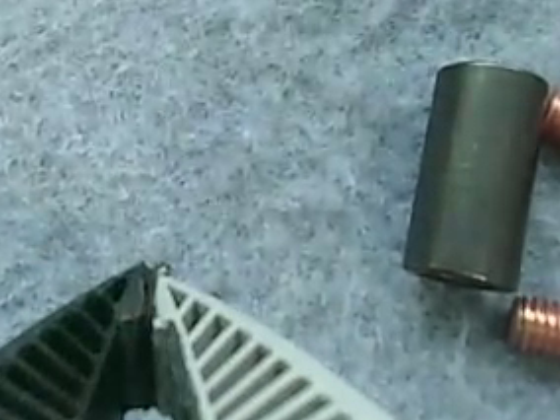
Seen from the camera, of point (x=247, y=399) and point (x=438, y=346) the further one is point (x=438, y=346).
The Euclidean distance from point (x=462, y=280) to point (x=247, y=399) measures 5 centimetres.
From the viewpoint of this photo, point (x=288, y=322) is 15 centimetres away.
